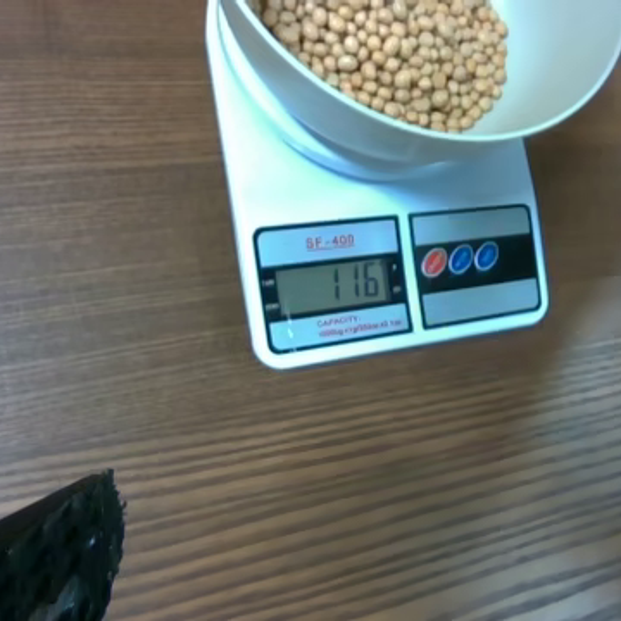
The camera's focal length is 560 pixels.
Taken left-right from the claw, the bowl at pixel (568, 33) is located 0.08 m right.
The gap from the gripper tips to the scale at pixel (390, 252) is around 0.18 m.
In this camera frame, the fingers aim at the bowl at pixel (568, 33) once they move up.
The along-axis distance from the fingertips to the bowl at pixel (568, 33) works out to 0.20 m.
